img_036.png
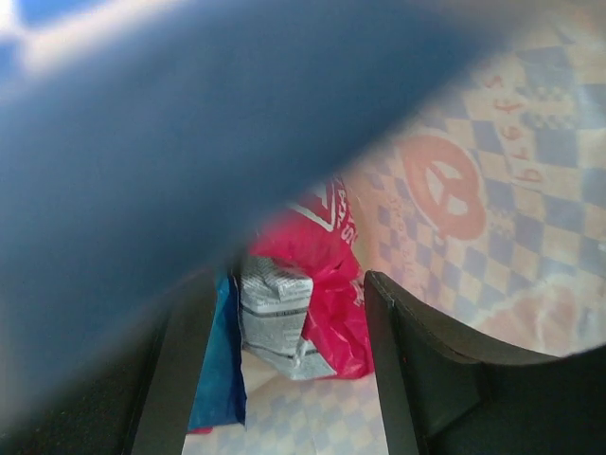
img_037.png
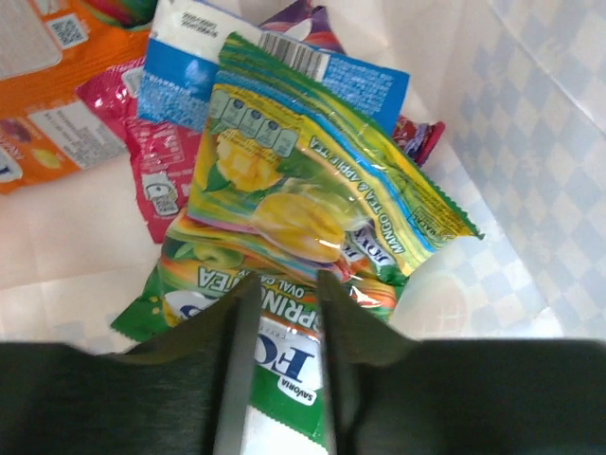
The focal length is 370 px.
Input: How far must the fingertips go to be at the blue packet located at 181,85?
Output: 103 millimeters
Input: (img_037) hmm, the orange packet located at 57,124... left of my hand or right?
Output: left
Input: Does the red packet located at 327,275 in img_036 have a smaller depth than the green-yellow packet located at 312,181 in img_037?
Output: no
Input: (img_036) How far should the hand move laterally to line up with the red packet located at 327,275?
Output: right by 19 millimeters
